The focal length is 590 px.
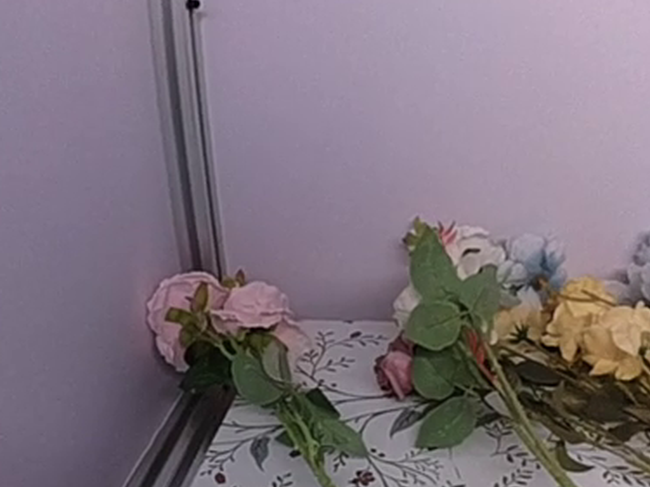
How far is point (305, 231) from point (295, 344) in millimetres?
108

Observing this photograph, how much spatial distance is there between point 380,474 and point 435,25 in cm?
32.5

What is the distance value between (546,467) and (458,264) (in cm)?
16.0

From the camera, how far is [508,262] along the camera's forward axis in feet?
1.458

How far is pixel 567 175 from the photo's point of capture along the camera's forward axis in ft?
1.480

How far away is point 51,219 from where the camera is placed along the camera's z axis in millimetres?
318

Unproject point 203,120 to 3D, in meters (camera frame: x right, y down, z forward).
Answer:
(-0.101, -0.104, 0.481)

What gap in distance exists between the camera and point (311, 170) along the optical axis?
486 millimetres

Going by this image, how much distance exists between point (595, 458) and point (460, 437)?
0.086 meters

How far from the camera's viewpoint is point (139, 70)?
16.62 inches

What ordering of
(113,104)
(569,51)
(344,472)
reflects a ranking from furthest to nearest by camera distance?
(569,51) > (113,104) > (344,472)

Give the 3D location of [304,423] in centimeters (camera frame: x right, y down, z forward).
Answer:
(-1.2, 10.6, 33.6)

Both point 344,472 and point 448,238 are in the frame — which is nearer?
point 344,472

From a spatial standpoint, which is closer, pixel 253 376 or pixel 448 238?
pixel 253 376

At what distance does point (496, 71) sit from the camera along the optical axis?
17.13 inches

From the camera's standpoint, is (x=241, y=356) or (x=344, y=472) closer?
(x=344, y=472)

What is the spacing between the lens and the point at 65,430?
32.2 cm

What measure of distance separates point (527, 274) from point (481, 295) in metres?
0.082

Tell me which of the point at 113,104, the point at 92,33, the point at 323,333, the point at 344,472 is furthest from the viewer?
the point at 323,333

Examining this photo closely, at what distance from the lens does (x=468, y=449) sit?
33.9 cm

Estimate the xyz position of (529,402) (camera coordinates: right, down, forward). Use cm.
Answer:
(13.3, 10.2, 35.7)

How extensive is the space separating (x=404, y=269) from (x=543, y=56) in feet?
0.694

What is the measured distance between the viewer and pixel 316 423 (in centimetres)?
33.6
